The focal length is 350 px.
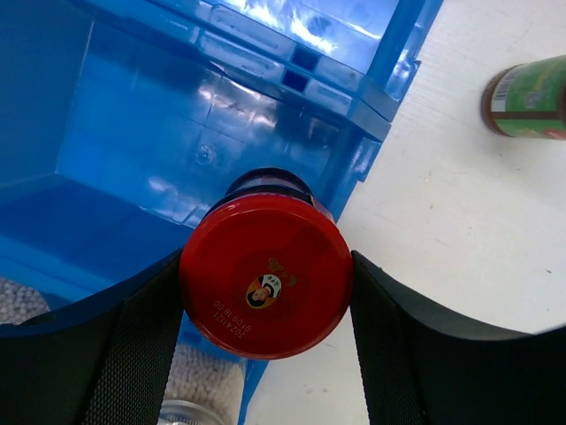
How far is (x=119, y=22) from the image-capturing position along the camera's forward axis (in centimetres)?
21.3

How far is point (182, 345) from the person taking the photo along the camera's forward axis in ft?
0.672

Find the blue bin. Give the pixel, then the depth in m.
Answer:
(133, 133), 0.275 m

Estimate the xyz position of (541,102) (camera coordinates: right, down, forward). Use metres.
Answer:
(0.157, -0.070, 0.208)

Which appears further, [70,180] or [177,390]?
[70,180]

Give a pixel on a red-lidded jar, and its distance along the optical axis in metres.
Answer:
(265, 276), 0.126 metres

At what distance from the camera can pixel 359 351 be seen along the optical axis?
0.118m

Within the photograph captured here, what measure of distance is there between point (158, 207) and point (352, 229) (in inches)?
6.52

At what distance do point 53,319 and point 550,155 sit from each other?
34.6cm

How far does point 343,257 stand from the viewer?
12.5 centimetres

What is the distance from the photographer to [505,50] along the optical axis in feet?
0.849

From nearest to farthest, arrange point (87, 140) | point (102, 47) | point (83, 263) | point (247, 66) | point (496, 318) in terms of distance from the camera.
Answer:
point (247, 66), point (83, 263), point (102, 47), point (87, 140), point (496, 318)

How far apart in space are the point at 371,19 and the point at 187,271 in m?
0.230

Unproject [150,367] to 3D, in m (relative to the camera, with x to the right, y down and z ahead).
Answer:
(-0.039, 0.044, 0.101)

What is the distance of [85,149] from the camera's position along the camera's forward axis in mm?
278

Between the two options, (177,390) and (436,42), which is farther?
(436,42)

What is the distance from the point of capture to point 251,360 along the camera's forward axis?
0.275 metres

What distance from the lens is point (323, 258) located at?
0.124 meters

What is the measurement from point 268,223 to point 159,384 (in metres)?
0.062
